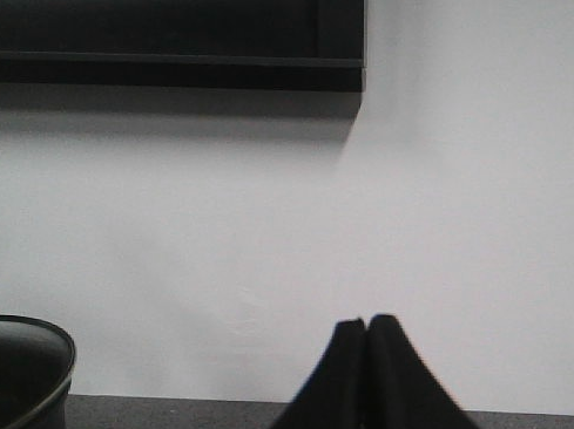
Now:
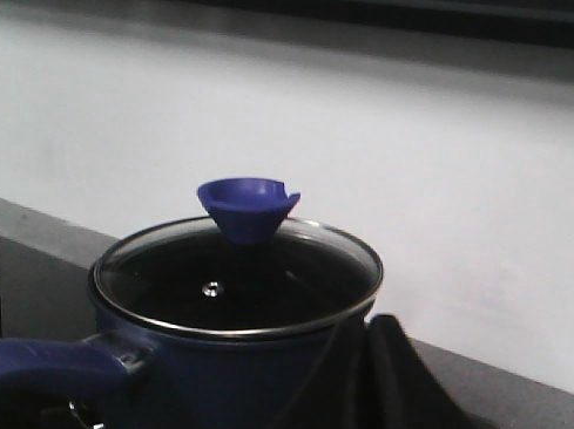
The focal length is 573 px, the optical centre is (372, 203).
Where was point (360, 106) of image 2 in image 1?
[58, 165]
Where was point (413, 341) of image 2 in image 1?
[169, 401]
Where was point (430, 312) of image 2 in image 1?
[182, 366]
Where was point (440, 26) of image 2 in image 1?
[124, 75]
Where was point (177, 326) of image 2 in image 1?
out of view
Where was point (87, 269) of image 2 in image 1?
out of view
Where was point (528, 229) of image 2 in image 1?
[261, 260]
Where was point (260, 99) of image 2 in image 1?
out of view
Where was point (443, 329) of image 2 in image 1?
[199, 380]
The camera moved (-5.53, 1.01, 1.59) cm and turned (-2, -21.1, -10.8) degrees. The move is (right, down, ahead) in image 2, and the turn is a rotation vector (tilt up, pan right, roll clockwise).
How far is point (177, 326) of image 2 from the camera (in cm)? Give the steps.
Match in image 1: out of view, so can't triangulate
Estimated depth ~ 28.3 cm
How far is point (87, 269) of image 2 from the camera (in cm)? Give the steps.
Match in image 1: out of view, so can't triangulate
Estimated depth ~ 67.0 cm
